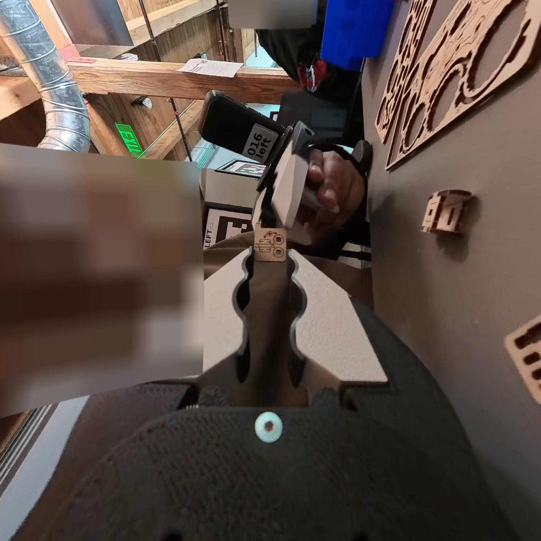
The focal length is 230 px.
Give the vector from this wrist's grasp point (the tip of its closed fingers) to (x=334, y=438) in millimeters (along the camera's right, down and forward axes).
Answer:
(14, 50, -104)

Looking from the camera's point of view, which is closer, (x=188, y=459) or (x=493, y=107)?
(x=188, y=459)

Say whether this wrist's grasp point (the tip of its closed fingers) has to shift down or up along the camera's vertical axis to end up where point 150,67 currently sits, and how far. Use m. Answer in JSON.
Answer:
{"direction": "up", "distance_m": 1.532}

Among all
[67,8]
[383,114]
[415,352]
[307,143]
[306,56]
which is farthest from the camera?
[67,8]

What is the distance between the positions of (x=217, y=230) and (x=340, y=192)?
730 mm

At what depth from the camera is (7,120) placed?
74.27 inches

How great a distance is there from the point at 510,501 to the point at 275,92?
209.2 centimetres

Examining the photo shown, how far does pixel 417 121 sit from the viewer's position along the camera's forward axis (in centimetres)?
19.8

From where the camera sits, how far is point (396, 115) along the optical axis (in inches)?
10.09

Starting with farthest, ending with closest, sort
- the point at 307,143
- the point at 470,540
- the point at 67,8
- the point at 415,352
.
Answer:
1. the point at 67,8
2. the point at 307,143
3. the point at 415,352
4. the point at 470,540

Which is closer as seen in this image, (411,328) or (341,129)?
(411,328)

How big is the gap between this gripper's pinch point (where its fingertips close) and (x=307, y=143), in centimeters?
10.2

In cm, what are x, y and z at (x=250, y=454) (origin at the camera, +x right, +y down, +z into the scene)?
(-0.4, 3.7, 4.6)

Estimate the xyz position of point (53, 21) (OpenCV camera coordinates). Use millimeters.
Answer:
(-1625, -1860, 1696)

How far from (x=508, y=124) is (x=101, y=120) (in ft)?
10.080

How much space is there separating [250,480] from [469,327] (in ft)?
0.366

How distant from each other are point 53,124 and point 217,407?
252.8 cm

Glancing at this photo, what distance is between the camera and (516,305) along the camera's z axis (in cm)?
8.2

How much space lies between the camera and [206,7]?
3.949m

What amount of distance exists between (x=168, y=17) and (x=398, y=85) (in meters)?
4.715

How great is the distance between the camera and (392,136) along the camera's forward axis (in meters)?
0.245

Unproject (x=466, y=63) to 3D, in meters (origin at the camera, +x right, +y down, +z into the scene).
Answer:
(0.119, -0.126, 0.138)

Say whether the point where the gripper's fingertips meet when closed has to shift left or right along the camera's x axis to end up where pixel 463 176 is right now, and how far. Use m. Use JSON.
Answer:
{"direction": "right", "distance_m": 0.105}

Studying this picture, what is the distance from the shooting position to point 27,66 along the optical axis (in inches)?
59.20

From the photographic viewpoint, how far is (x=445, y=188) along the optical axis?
0.139 metres

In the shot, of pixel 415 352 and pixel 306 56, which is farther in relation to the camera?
pixel 306 56

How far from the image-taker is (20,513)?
5.702ft
